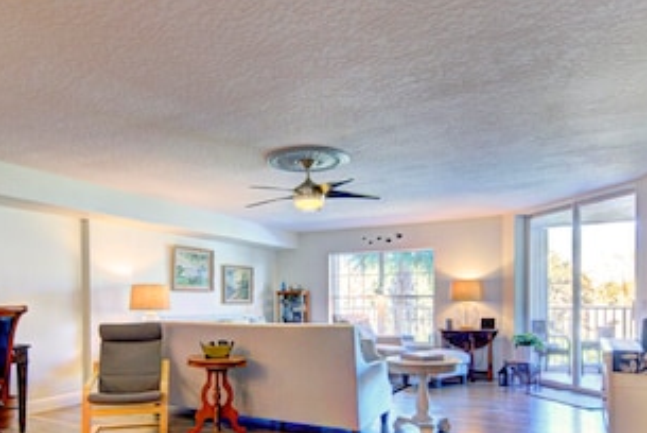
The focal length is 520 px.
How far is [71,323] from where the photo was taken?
5403 mm

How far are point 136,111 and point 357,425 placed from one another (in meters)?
2.74

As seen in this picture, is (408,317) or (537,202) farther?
(408,317)

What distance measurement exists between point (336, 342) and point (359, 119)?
5.43 ft

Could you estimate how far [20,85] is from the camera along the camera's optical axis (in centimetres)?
294

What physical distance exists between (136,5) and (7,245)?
3731 mm

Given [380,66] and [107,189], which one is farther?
[107,189]

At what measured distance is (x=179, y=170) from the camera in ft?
15.7

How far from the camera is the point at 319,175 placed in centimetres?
532

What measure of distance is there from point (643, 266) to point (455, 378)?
2670 millimetres

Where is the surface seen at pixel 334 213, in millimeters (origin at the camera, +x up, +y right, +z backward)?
(-17, 120, -7276)

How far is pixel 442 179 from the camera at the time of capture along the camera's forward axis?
5.36 m

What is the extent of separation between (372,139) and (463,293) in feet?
13.5

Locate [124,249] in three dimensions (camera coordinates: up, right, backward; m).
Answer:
(-0.43, -2.40, -6.14)

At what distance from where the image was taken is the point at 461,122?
3.73 metres

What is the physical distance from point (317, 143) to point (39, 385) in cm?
373

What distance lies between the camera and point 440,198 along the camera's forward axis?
632cm

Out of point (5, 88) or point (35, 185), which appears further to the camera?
point (35, 185)

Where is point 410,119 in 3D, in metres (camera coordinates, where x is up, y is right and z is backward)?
(0.60, 0.56, -3.67)

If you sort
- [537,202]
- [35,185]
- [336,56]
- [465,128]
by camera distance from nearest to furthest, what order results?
1. [336,56]
2. [465,128]
3. [35,185]
4. [537,202]

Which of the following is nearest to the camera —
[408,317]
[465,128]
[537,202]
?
[465,128]

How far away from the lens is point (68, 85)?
2.95 meters

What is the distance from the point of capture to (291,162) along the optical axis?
4.41 metres
